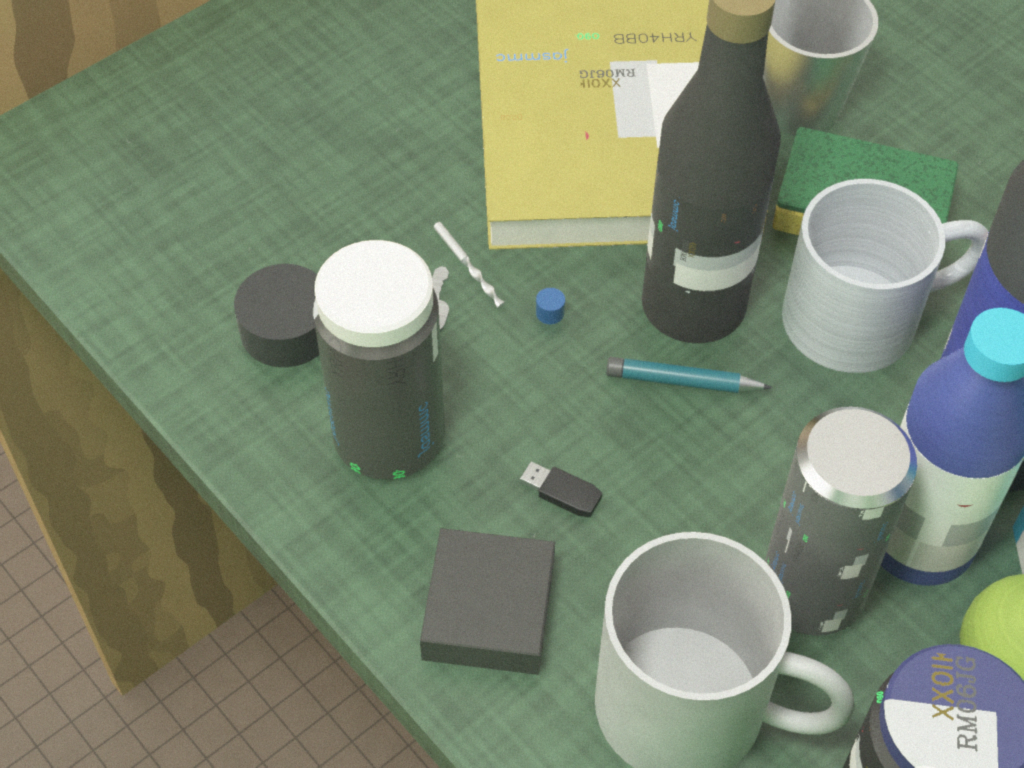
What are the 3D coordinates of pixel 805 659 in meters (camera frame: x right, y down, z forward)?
(0.129, 0.121, 0.728)

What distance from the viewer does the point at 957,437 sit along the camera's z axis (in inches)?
29.11

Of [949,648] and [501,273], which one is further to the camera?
[501,273]

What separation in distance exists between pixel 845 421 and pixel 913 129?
345 mm

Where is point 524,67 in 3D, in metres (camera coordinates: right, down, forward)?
(0.008, -0.193, 1.012)

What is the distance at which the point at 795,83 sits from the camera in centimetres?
97.3

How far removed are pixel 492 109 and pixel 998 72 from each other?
0.326 meters

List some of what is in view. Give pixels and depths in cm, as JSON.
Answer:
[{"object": "can", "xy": [839, 515], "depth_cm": 72.5}, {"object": "bottle", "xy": [713, 181], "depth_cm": 81.6}]

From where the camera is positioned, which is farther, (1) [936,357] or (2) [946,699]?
(1) [936,357]

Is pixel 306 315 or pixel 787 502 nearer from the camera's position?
pixel 787 502

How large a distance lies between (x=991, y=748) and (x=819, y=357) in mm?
292

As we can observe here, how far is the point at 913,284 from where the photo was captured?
2.813 feet

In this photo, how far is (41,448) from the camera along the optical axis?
4.520 feet

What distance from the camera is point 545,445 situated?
0.888 metres

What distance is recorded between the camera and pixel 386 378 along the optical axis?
793 mm

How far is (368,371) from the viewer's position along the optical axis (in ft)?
2.584

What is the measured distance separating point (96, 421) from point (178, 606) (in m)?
0.363

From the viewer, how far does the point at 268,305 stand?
0.907 metres
